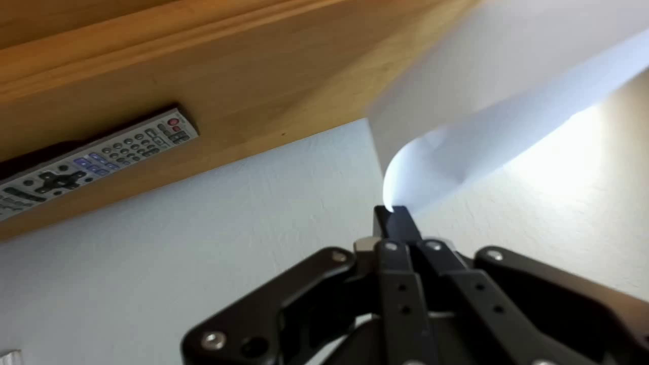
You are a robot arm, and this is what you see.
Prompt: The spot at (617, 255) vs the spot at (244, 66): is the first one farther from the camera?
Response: yes

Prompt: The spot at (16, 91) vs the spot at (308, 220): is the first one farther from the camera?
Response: no

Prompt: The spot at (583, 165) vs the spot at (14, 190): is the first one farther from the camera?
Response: yes

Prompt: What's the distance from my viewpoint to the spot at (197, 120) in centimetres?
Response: around 34.4cm

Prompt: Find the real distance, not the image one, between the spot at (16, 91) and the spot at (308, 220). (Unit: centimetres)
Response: around 29.7cm

